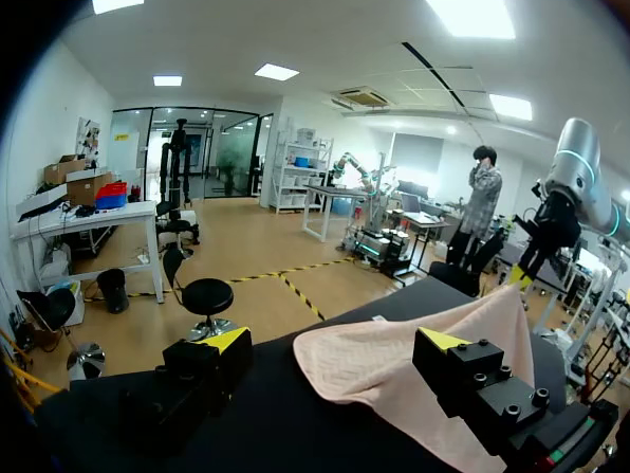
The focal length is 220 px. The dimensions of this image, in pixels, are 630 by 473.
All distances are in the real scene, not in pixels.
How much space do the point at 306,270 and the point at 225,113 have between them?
429.0 cm

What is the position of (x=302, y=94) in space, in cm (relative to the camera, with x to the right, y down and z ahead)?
(-28.8, -282.2, 381.2)

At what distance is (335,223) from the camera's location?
430.8cm

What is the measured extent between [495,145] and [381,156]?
2.830 meters

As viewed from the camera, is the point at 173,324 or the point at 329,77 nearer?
the point at 173,324

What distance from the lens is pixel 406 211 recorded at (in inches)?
94.77

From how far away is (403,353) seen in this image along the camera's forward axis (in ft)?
1.308

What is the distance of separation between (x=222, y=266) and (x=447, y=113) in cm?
410.8

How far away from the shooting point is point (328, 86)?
322.0 centimetres

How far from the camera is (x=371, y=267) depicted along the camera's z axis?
2.708m

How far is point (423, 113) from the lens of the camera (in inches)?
129.21

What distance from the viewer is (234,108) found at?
4.369 m

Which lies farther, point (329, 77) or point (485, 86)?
point (329, 77)

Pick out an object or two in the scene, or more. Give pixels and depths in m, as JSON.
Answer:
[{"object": "towel", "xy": [395, 353], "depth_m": 0.401}]

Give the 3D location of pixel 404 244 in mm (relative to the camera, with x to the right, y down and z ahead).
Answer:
(1073, 96, 2547)

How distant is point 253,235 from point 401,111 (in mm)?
3505

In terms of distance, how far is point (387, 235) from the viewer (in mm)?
2905

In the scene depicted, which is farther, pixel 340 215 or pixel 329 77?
pixel 340 215
